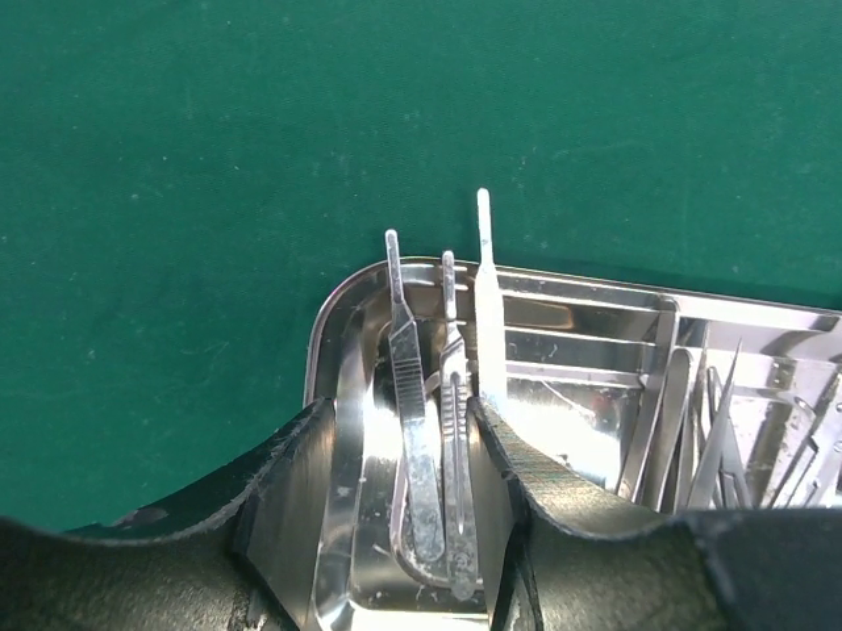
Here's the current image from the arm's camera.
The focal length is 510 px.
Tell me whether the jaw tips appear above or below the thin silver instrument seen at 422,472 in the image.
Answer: above
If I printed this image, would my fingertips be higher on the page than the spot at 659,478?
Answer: yes
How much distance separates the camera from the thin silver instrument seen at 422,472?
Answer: approx. 18.5 cm
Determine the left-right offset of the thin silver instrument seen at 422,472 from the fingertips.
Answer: right 0.6 cm
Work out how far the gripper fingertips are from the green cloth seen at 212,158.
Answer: approx. 9.7 cm
